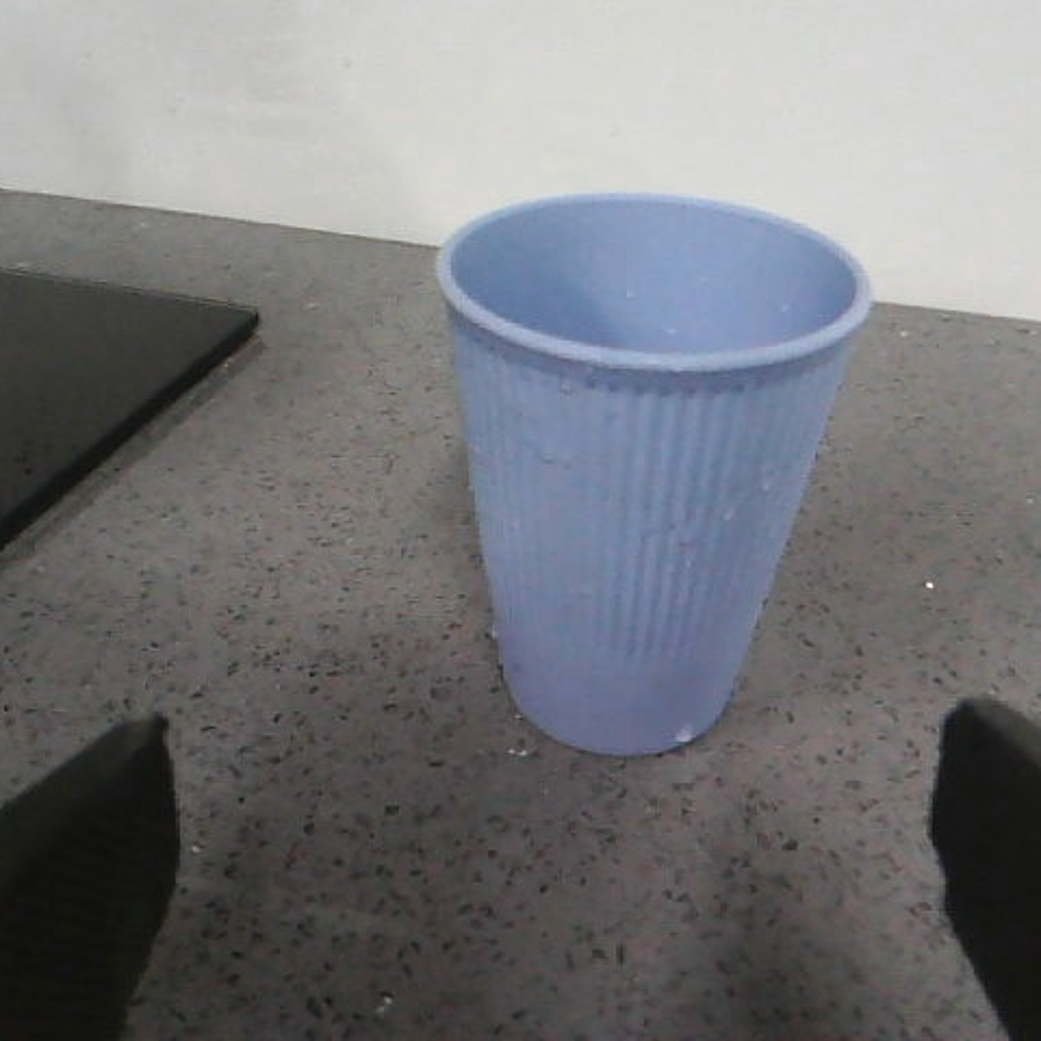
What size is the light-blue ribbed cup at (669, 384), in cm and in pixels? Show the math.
Real size ≈ 11.5 cm
Opposite edges: (639, 195), (721, 709)
Size in the image = √((721 − 639)² + (709 − 195)²) = 520 px
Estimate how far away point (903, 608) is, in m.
0.288
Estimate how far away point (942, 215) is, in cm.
43.2
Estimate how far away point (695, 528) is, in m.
0.187
